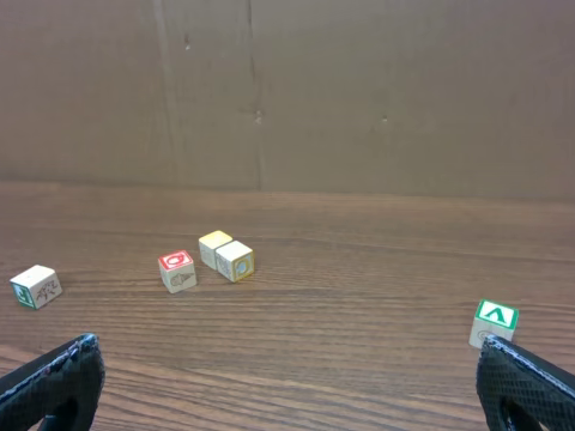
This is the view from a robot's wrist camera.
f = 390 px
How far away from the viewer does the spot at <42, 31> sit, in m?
approx. 0.617m
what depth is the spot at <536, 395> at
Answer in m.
approx. 0.073m
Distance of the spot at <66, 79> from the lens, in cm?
approx. 64.6cm
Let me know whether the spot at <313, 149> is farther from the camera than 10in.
yes
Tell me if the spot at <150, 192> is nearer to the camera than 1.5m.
yes
